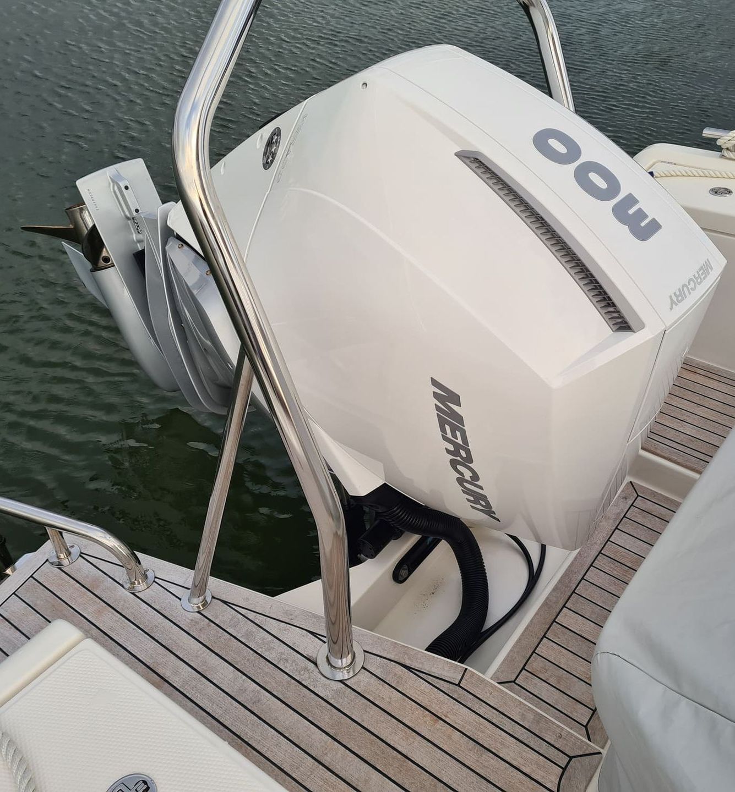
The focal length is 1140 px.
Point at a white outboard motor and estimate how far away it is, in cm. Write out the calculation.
Position in the image: (451, 288)
Edge pixels: (123, 165), (670, 383)
Size in pixels = √((670 - 123)² + (383 - 165)²) = 589 px
Physical size ≈ 112.8 cm
Distance from the camera = focal length · physical size / size in pixels = 1140 · 112.8 / 589 = 218.3 cm
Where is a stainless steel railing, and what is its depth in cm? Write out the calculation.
Position in the image: (219, 488)
Edge pixels: (194, 611), (241, 347)
Size in pixels = √((241 - 194)² + (611 - 347)²) = 268 px
Physical size ≈ 52.3 cm
Distance from the camera = focal length · physical size / size in pixels = 1140 · 52.3 / 268 = 222.5 cm
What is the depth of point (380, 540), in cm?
264.2
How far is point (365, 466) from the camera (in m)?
2.409
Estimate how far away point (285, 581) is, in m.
3.254
